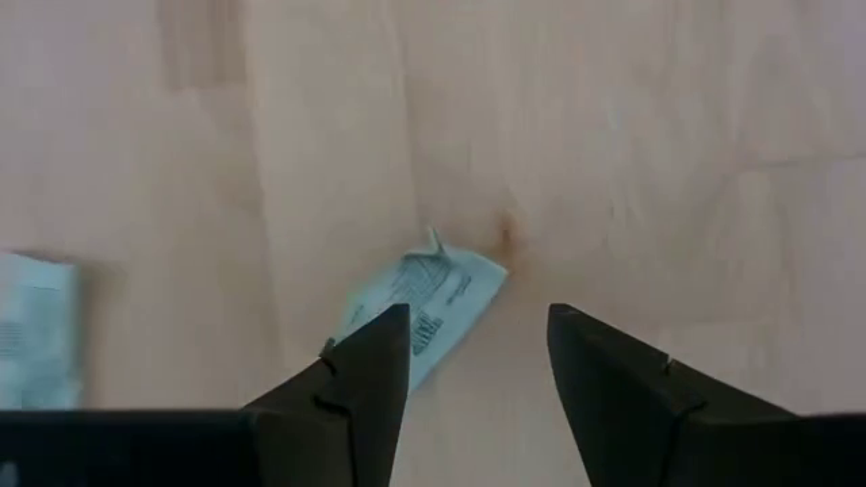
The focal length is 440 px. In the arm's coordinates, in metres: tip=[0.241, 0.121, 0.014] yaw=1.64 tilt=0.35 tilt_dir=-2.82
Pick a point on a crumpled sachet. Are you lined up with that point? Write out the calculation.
Crumpled sachet: pixel (421, 300)
Spot straight below the gripper: (478, 303)
Error right in the picture ≈ -0.018 m
Error up in the picture ≈ 0.000 m
Picture right, in the arm's axes = (cos(yaw), sin(yaw)) = (cos(1.64), sin(1.64)) = (-0.069, 0.998)
Picture up, in the arm's axes = (-sin(yaw), cos(yaw)) = (-0.998, -0.069)
Move = error right × picture right + error up × picture up = -0.018 × (-0.069, 0.998) + 0.000 × (-0.998, -0.069) = (0.001, -0.018) m
Target = tip + move = (0.241, 0.121) + (0.001, -0.018) = (0.242, 0.103) m
Length of the move = √(0.001² + (-0.018)²) = 0.018 m
Lined up (within 0.02 m)? 0.018 < 0.02, so yes
